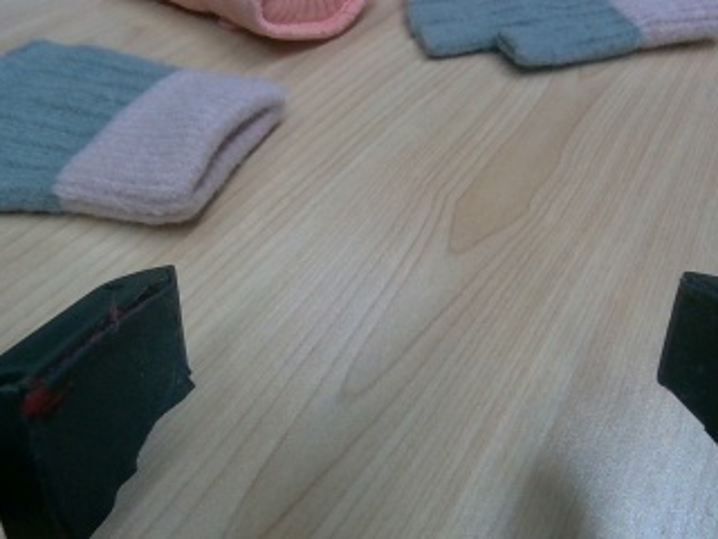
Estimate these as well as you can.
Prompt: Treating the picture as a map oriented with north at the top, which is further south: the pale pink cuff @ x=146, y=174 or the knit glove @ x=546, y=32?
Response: The pale pink cuff.

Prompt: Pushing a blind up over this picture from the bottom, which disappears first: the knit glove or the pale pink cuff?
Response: The pale pink cuff.

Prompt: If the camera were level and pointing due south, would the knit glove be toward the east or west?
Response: West.

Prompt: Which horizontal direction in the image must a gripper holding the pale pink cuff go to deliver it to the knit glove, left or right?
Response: Right.

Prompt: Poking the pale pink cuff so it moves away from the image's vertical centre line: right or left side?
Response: Right.

